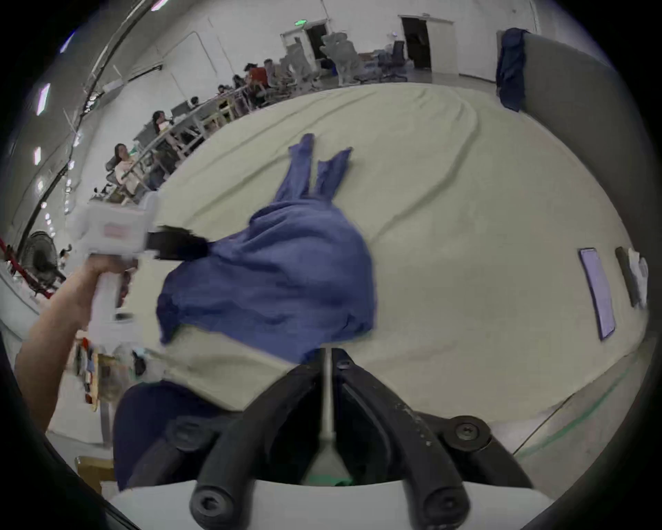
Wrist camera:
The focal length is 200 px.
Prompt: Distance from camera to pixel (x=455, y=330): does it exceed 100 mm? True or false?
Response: true

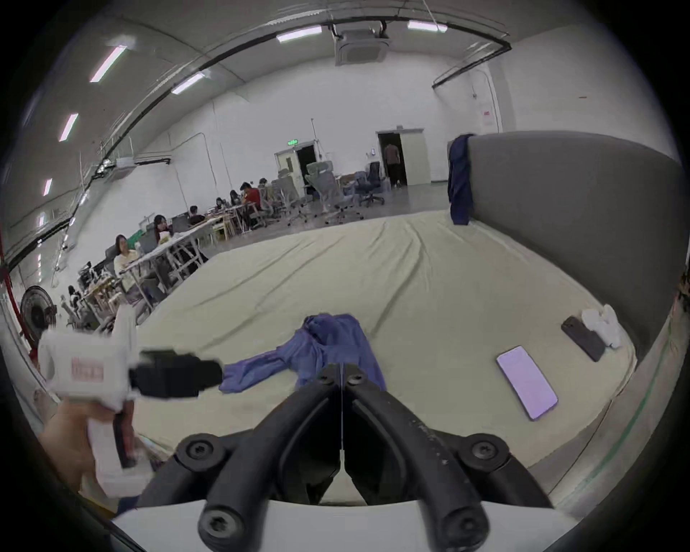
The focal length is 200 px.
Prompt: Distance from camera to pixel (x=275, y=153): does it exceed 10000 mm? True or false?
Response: false

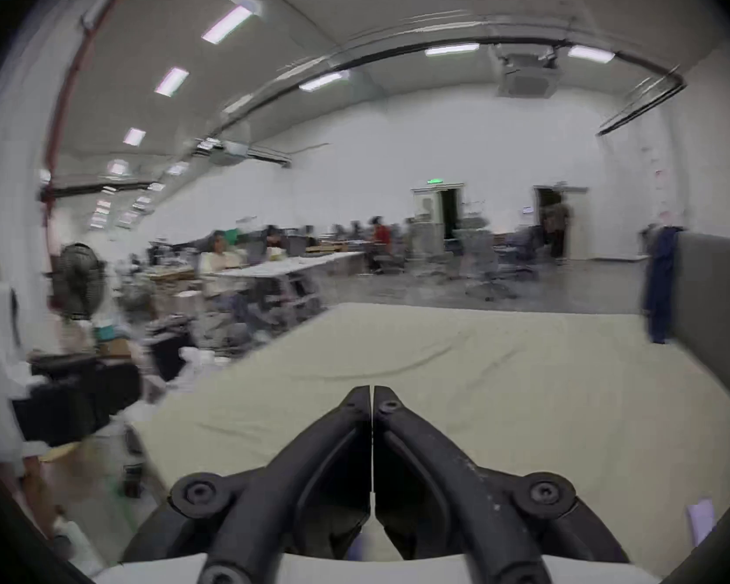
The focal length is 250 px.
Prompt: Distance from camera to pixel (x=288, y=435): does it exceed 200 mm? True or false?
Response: true

